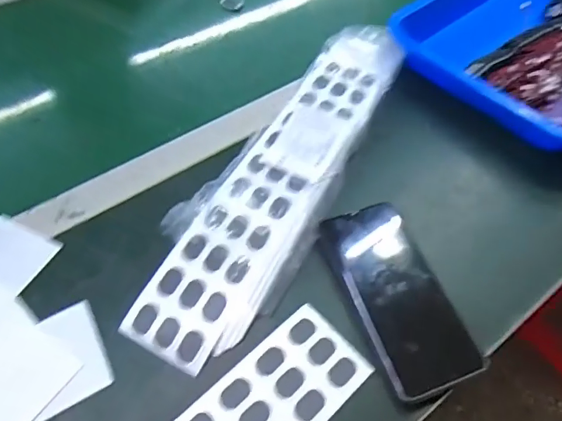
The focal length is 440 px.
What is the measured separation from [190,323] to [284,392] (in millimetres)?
87

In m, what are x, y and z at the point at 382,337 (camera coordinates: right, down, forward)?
(0.080, 0.100, 0.346)

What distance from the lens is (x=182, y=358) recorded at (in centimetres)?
32.8

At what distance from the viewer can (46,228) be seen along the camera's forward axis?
15.33 inches

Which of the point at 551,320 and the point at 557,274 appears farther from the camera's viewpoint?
the point at 551,320

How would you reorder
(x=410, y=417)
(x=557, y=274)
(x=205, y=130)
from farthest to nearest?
(x=205, y=130) → (x=557, y=274) → (x=410, y=417)

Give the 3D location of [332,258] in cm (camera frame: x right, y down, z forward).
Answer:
(4.5, 4.2, 38.1)

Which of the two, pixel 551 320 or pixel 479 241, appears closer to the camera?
pixel 479 241

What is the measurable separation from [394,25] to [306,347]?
38.2 centimetres

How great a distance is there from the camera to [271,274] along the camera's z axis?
364mm

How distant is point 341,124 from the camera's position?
442 millimetres

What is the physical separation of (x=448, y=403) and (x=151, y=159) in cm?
87.0

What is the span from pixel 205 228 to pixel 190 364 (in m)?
0.109

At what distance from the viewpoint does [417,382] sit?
0.324 m

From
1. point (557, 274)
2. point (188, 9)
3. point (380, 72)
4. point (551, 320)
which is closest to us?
point (557, 274)

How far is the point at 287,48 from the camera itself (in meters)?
0.660

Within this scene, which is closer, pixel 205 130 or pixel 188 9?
pixel 205 130

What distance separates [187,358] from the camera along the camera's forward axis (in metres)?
0.329

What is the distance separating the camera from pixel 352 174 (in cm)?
43.2

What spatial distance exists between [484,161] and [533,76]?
0.120m

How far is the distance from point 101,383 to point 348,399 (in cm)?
18.0

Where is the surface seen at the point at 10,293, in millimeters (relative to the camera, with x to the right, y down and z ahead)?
(-216, 66, 351)

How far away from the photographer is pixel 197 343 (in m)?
0.333
